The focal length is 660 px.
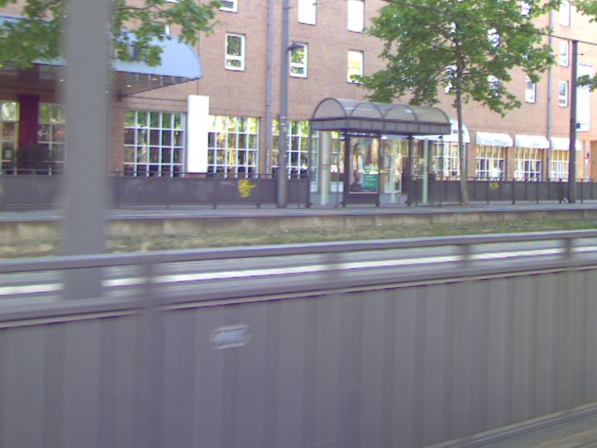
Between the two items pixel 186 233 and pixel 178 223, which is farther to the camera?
pixel 178 223

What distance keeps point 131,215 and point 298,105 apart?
2201cm

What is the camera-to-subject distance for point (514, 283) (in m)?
7.13

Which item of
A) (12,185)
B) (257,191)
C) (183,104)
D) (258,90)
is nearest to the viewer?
(12,185)

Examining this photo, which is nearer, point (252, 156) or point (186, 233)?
point (186, 233)

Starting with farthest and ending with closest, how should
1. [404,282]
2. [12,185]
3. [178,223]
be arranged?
[12,185]
[178,223]
[404,282]

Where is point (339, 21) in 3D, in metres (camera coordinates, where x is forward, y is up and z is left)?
(35.98, 10.71, -2.22)

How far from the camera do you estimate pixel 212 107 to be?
104ft

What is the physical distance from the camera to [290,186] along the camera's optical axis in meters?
20.1

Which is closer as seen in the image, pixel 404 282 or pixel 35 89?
pixel 404 282

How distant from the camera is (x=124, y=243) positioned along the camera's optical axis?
11.6 metres

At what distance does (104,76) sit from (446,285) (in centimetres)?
410

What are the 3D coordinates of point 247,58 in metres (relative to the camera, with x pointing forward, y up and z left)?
(32.72, 7.97, 2.58)

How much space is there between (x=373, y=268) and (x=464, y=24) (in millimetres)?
15433

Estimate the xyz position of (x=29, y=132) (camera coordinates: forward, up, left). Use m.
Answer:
(26.76, 3.65, 11.21)

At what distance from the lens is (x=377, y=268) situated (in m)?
7.64

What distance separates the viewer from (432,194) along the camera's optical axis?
23.6 metres

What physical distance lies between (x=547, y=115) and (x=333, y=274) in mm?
44411

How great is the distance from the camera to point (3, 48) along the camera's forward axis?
50.1ft

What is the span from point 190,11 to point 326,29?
20.0 meters

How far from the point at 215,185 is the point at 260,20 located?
663 inches

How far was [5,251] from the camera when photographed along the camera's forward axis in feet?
33.7

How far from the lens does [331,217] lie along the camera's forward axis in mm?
16951
